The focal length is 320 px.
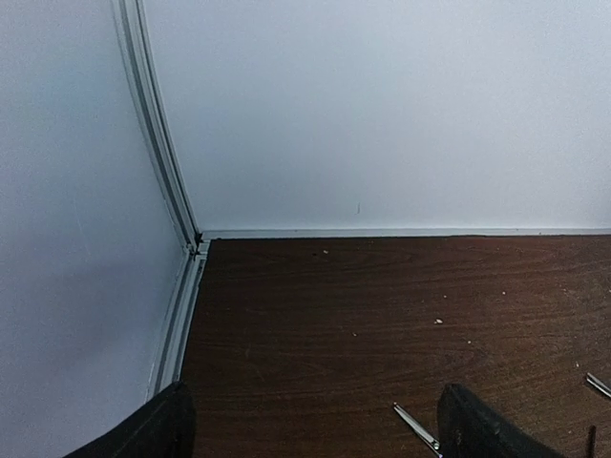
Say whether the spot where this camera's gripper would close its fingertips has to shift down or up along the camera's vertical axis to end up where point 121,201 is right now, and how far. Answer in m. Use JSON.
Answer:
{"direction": "up", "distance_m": 0.097}

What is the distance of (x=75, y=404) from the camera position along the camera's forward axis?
0.219 metres

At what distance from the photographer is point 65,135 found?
0.744 ft

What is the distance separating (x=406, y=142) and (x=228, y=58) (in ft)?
0.898

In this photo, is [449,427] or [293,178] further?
[293,178]

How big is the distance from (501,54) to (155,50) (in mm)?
464

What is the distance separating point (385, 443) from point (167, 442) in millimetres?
322

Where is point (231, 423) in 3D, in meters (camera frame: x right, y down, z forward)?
(-0.098, 0.220, 0.332)

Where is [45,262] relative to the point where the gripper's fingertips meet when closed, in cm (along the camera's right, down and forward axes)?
(-22.9, -3.2, 11.4)

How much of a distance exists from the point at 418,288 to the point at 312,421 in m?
0.253

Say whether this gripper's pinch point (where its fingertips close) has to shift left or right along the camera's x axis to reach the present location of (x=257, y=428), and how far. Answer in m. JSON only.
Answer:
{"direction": "left", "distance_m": 0.067}

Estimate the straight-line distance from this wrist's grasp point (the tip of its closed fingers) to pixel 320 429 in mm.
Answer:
291

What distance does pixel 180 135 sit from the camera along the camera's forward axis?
424mm

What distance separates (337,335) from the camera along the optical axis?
421 mm

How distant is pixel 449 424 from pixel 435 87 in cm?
41.7

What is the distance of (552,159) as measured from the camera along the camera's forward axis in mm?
454

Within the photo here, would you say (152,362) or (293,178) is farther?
(293,178)

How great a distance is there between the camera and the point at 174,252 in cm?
48.9

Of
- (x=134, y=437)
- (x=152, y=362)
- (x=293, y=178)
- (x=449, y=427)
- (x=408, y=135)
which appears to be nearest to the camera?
(x=134, y=437)

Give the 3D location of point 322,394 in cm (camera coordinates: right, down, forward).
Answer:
(1.1, 19.0, 36.2)

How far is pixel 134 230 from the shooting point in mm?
369

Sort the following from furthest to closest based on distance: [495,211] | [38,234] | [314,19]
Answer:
1. [495,211]
2. [314,19]
3. [38,234]

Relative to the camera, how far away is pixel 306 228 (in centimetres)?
55.7

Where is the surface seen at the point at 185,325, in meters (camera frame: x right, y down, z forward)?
(-0.184, 0.125, 0.426)

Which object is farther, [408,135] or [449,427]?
[408,135]

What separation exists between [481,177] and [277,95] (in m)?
0.355

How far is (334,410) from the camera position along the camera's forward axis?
34.6 cm
